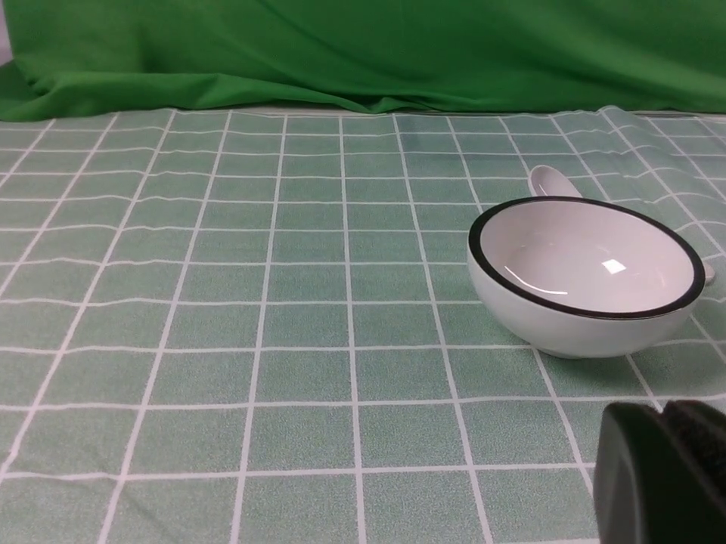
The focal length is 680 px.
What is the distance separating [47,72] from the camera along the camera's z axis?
57.9 centimetres

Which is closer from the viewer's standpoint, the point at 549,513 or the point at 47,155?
the point at 549,513

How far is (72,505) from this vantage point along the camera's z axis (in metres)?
0.267

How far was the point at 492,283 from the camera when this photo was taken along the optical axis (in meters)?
0.312

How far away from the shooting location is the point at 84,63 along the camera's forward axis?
58.0cm

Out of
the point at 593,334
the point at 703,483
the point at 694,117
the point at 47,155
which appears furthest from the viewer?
the point at 694,117

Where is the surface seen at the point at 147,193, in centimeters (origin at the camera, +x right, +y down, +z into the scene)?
(-14.8, -5.4, 47.8)

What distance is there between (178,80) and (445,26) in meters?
0.234

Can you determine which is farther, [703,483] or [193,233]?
[193,233]

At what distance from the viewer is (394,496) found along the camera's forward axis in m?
0.273

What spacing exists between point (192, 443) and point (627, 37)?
527 millimetres

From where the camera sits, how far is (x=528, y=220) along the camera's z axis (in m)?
0.372

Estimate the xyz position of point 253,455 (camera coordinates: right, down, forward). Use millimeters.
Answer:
(-46, 77, 288)

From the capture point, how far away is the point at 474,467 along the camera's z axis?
0.286 meters

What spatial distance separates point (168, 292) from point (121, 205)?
0.359ft

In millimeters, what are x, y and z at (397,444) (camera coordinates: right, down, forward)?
(15, 75, 296)

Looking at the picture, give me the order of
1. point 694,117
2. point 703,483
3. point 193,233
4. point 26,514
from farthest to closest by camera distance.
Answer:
1. point 694,117
2. point 193,233
3. point 26,514
4. point 703,483

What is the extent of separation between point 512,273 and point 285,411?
0.137 metres

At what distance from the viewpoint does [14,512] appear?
263 mm

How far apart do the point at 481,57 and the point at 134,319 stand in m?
0.401

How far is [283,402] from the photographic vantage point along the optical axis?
0.315 meters

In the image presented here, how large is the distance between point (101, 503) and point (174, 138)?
1.152 feet

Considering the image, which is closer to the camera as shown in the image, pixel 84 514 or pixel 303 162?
pixel 84 514
